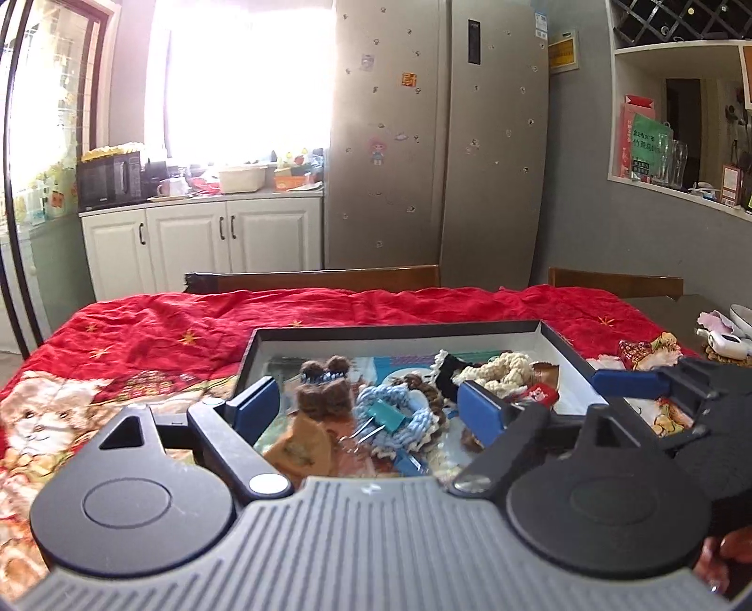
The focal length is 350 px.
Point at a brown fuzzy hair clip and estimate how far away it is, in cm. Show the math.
Pixel: (325, 393)
Opposite edges: (296, 390), (351, 385)
Size in pixels = √((351 - 296)² + (390 - 385)²) = 55 px
Physical size ≈ 4.3 cm
Depth = focal length × physical size / size in pixels = 350 × 4.3 / 55 = 27.4 cm
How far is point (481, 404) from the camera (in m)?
0.11
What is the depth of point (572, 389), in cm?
30.1
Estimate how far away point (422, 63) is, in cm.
107.2
